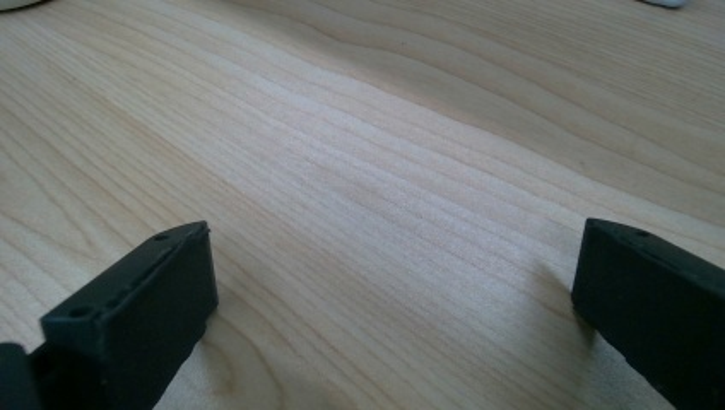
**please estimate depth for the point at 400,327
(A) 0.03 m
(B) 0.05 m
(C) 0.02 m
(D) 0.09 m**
(D) 0.09 m

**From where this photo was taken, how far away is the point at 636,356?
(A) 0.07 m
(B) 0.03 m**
(A) 0.07 m

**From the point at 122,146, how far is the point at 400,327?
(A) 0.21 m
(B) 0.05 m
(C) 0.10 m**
(C) 0.10 m

